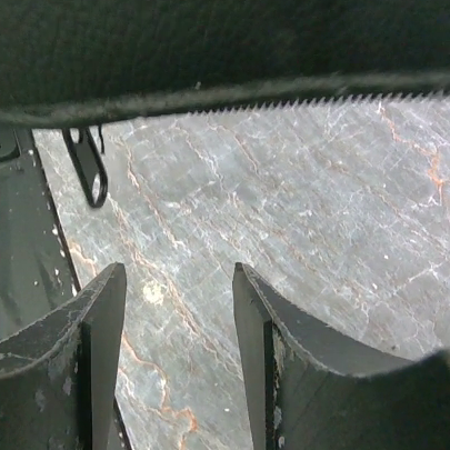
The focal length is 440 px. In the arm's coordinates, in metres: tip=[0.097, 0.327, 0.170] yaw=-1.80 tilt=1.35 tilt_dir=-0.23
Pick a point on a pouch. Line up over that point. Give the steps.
Pouch: at (188, 26)
Where the gripper would land: (180, 276)
Offset right in the image ≈ -0.001 m
Offset up in the image ≈ 0.002 m
Image right, in the arm's axes = (cos(yaw), sin(yaw)) = (cos(-1.80), sin(-1.80)) = (-0.227, -0.974)
Image up, in the arm's axes = (-sin(yaw), cos(yaw)) = (0.974, -0.227)
Move = offset right × image right + offset up × image up = -0.001 × (-0.227, -0.974) + 0.002 × (0.974, -0.227) = (0.002, 0.001) m
Target = tip + move = (0.097, 0.327) + (0.002, 0.001) = (0.099, 0.328) m
Distance to move = √(0.002² + 0.001²) = 0.002 m
Lined up before moving (within 0.02 m)? 0.002 < 0.02, so yes
